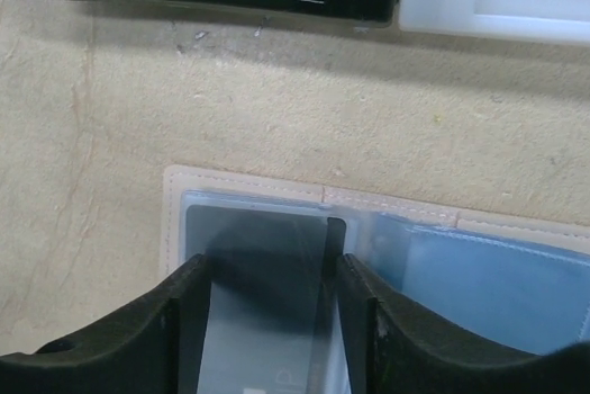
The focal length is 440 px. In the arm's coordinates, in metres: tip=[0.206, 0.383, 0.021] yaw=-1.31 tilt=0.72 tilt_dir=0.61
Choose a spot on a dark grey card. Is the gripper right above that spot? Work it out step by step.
Dark grey card: pixel (259, 245)
Going straight down, the gripper lands at: (277, 260)
Offset right in the picture ≈ -0.007 m
Offset up in the picture ≈ 0.005 m
Picture right, in the arm's axes = (cos(yaw), sin(yaw)) = (cos(-1.31), sin(-1.31)) = (0.258, -0.966)
Picture up, in the arm's axes = (-sin(yaw), cos(yaw)) = (0.966, 0.258)
Move = offset right × picture right + offset up × picture up = -0.007 × (0.258, -0.966) + 0.005 × (0.966, 0.258) = (0.003, 0.008) m
New position = tip + move = (0.206, 0.383) + (0.003, 0.008) = (0.209, 0.391) m
Length of the move = √(0.003² + 0.008²) = 0.009 m
Lined up (within 0.02 m)? 0.009 < 0.02, so yes
